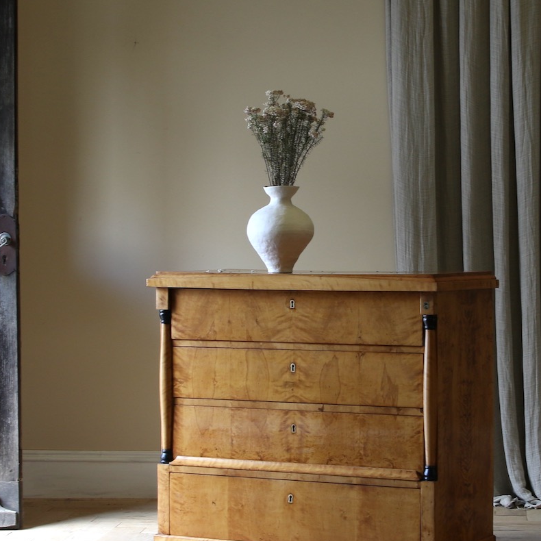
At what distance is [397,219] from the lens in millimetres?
3897

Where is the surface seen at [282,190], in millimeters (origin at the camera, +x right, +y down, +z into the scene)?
(36, -235, 3110)

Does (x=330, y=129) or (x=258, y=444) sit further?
(x=330, y=129)

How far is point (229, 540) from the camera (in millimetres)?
3025

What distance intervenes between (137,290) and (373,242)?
3.09 ft

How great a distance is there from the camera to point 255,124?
3164 mm

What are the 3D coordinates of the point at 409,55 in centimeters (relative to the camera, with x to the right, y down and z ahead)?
(52, -79, 389)

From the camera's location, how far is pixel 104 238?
4157 millimetres

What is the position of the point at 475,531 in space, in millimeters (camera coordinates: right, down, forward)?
(591, 754, 2977)

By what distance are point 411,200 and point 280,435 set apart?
4.11 ft

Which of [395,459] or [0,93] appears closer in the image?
[395,459]

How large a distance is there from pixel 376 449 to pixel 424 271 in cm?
113

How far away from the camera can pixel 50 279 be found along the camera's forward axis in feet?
13.7

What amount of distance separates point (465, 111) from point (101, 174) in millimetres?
1428

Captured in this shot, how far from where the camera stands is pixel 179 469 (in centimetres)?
309

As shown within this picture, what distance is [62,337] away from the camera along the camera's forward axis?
4.18 m

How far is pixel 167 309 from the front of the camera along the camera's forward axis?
10.2 ft

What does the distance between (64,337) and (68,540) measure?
98cm

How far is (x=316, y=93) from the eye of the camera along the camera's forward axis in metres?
4.06

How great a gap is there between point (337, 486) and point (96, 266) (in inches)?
65.3
